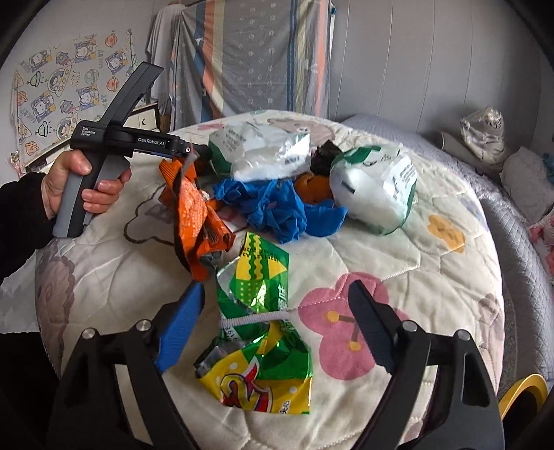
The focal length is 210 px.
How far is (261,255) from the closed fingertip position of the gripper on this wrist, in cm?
2.1

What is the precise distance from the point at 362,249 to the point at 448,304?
3.83 inches

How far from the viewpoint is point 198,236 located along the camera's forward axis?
139 mm

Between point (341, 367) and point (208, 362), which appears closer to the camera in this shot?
point (208, 362)

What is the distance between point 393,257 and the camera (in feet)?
0.57

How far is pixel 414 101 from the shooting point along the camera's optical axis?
1.35 meters

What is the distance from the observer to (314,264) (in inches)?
6.49

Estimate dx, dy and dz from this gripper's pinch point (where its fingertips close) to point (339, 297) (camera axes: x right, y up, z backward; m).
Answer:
(0.043, -0.015, -0.011)

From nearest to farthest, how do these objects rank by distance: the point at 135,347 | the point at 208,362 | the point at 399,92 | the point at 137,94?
the point at 135,347
the point at 208,362
the point at 137,94
the point at 399,92

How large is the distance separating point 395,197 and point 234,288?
16.3 cm

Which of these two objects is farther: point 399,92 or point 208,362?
point 399,92

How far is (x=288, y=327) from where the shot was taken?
0.321 ft

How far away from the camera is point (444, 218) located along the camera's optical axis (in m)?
0.22

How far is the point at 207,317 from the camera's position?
122mm

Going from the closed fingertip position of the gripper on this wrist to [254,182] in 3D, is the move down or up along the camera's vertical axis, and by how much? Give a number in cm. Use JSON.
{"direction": "up", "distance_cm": 7.6}

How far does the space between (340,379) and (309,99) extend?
64.41 inches

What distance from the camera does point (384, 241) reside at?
0.19 metres

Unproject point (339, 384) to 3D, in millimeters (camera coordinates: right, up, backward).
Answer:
(34, -89, -90)

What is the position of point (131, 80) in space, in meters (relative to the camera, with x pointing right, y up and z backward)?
(-0.149, 0.147, -0.140)

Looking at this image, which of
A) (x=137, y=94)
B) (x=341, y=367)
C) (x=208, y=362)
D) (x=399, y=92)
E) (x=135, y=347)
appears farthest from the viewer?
(x=399, y=92)

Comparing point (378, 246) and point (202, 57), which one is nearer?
point (378, 246)

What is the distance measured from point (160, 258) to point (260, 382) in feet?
0.41

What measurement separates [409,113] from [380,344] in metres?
2.07

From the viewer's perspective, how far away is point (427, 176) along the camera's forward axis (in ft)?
1.08

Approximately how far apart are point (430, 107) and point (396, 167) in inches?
74.78

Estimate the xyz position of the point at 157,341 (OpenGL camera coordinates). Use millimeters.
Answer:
(-44, -42, -60)

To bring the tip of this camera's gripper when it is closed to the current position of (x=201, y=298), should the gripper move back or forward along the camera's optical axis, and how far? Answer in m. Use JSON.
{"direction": "back", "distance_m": 0.026}
